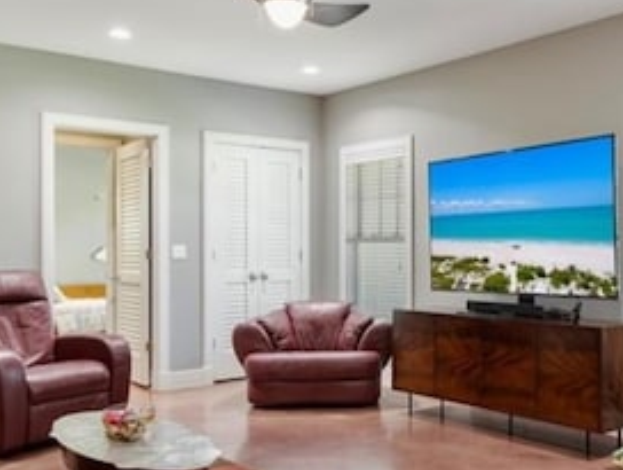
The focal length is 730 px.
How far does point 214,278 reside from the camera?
6780 mm

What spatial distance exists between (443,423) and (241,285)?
2.55 meters

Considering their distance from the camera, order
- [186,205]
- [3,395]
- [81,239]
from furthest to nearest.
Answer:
[81,239], [186,205], [3,395]

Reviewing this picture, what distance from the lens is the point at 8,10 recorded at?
5007mm

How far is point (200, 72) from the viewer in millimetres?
6548

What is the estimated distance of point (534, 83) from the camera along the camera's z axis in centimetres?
520

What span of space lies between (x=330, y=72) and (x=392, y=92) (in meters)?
0.59

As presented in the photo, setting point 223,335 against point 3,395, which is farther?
point 223,335

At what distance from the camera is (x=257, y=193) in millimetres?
7035

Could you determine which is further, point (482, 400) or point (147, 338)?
point (147, 338)

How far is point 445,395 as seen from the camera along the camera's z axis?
16.7 ft

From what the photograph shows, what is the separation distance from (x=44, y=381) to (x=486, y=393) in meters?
2.73

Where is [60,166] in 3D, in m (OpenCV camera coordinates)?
(-3.14, -0.88, 10.02)

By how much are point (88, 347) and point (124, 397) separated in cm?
41

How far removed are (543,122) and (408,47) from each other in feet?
3.88

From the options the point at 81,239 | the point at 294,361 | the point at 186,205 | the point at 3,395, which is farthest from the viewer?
the point at 81,239

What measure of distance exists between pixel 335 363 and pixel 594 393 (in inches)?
81.4

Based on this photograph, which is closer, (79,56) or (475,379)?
(475,379)

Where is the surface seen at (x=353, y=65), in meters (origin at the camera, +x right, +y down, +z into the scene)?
(0.38, -1.40, 6.10)

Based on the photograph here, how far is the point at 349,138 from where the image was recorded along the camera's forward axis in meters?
7.06

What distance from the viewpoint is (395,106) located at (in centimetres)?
651

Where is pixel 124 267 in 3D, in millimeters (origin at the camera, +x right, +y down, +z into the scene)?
(-1659, 297, 7048)

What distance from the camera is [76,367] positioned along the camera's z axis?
4858 mm
